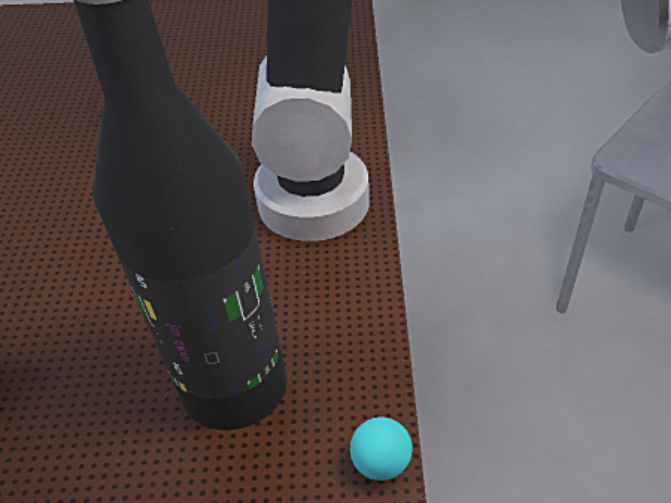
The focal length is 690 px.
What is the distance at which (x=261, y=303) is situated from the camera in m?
0.418

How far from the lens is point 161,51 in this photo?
0.318m

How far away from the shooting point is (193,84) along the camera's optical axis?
0.785 meters

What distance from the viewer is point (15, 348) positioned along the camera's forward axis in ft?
1.765

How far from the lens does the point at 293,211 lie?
0.579 metres

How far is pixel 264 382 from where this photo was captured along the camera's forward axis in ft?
1.496

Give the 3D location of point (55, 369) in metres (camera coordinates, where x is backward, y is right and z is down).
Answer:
(-0.521, -0.205, 0.088)

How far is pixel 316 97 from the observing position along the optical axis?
515 millimetres

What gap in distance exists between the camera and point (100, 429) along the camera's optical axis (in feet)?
1.579

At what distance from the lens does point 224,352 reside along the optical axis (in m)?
0.415
